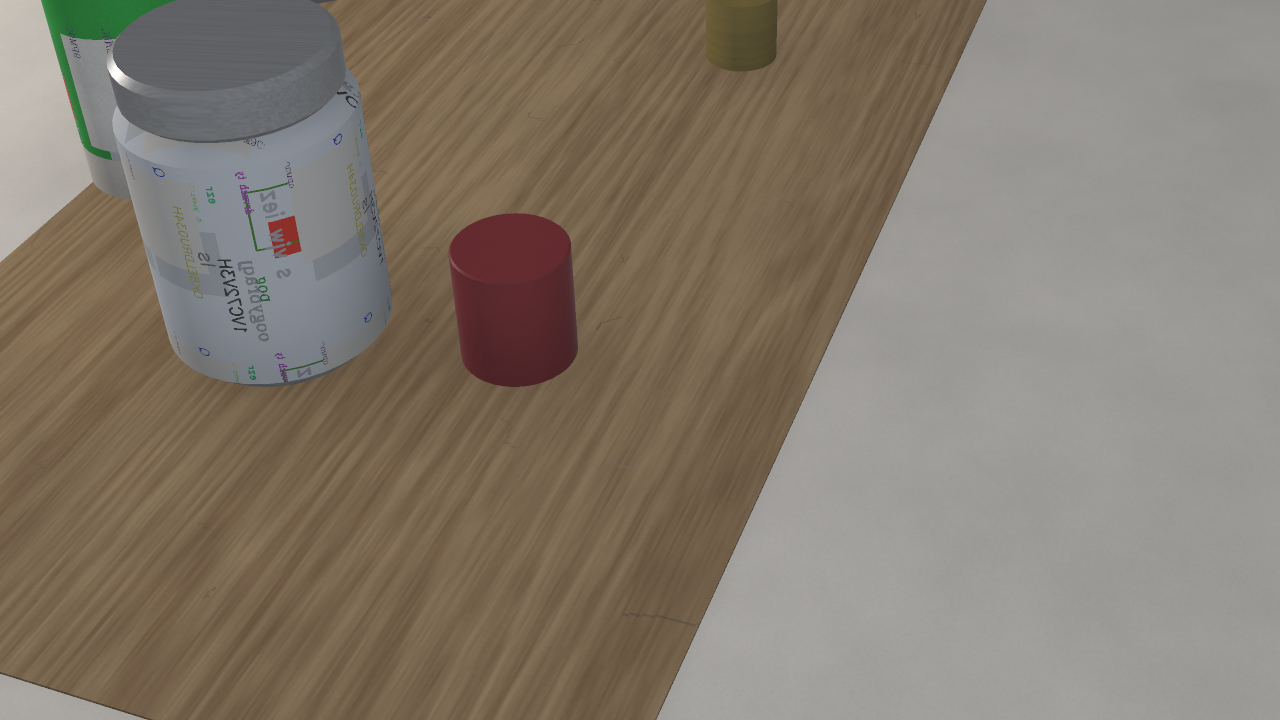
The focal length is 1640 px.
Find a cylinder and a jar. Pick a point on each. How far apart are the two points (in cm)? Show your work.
Cylinder: pixel (514, 299), depth ~ 44.5 cm
Jar: pixel (251, 186), depth ~ 42.0 cm
Difference in the image plane ~ 7.1 cm
Depth difference = 44.5 - 42.0 = 2.5 cm
Straight-line distance = sqrt(difference in the image plane**2 + depth difference**2) = sqrt(7.1**2 + 2.5**2) = 7.5 cm
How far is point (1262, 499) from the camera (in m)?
0.42
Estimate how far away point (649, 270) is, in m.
0.51
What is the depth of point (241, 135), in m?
0.41
